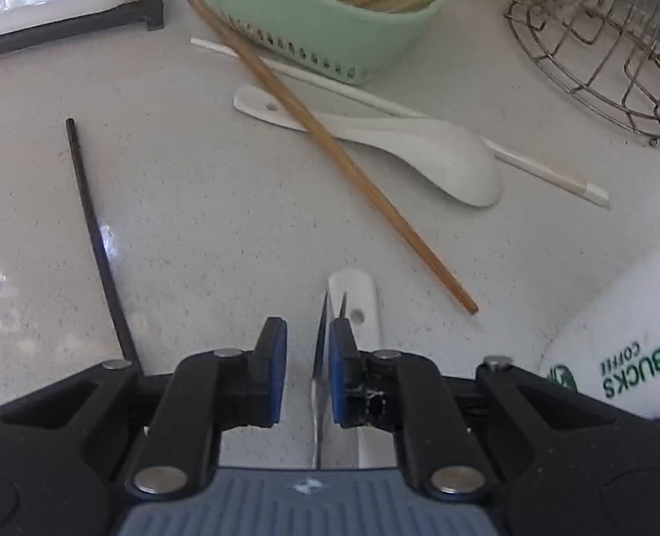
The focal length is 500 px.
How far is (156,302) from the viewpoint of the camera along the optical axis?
0.193 metres

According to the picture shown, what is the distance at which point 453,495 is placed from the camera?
6.1 centimetres

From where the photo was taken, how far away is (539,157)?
0.270m

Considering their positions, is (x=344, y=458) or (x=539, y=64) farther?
(x=539, y=64)

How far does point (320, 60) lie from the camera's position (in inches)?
9.88

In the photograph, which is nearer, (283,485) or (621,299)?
(283,485)

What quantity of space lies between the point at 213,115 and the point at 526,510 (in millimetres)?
235

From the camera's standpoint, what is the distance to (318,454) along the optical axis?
0.172 m

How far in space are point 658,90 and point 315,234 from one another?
33.0cm

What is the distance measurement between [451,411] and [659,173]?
30.2cm

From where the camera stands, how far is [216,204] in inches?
8.69

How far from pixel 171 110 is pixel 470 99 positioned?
173mm

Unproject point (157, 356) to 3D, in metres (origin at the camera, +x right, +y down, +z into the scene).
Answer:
(-0.065, 0.035, 0.183)

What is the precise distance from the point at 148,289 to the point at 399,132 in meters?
0.137

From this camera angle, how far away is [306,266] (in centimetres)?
21.3

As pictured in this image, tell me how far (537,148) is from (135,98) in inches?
8.97

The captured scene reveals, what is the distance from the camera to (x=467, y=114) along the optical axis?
27.6 centimetres

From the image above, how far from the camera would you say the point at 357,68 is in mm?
248

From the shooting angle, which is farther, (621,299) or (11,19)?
(11,19)

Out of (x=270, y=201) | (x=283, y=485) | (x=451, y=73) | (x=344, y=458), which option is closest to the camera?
(x=283, y=485)

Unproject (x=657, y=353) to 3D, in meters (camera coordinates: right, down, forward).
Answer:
(0.095, 0.027, 0.124)

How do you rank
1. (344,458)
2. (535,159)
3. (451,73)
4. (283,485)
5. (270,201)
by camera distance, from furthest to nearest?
(451,73) > (535,159) > (270,201) > (344,458) > (283,485)

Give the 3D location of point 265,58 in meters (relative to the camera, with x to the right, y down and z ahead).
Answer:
(-0.036, -0.119, 0.270)
